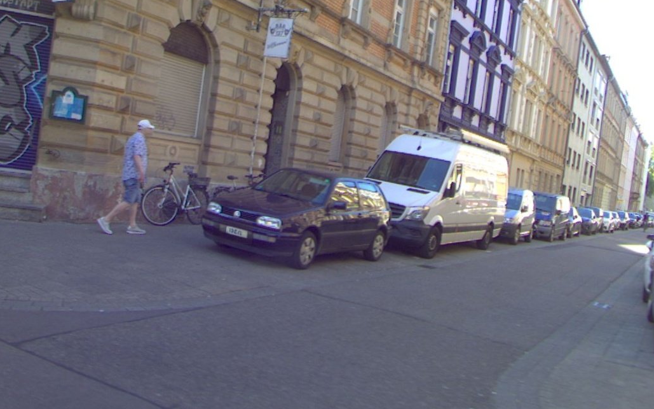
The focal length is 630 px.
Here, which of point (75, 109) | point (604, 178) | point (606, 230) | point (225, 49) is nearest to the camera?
point (75, 109)

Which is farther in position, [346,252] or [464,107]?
[464,107]

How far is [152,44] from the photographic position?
11011mm

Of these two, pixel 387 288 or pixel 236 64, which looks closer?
pixel 387 288

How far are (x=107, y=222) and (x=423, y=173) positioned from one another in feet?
25.8

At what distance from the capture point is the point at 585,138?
57.6 meters

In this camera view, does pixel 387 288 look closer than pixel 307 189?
Yes

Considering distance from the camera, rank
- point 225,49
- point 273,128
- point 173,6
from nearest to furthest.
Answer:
point 173,6, point 225,49, point 273,128

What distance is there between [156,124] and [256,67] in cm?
293

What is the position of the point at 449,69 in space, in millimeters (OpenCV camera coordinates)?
(4932, -5300, 25327)

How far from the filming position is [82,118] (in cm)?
995

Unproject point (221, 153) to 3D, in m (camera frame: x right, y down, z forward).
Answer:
(-2.24, -1.05, 13.17)

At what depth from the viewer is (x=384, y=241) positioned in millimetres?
11771

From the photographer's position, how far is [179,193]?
38.5 feet

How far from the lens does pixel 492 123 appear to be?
30.6 m

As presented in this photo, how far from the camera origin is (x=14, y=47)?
9.95 meters

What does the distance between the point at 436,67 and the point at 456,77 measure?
8.77ft

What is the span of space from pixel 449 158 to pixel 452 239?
1815mm

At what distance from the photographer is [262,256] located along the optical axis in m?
8.93

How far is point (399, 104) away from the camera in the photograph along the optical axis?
21.0 meters

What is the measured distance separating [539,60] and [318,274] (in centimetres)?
3223

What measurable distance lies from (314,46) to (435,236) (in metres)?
5.67

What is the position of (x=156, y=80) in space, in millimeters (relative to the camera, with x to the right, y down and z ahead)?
(-3087, -2152, 11144)
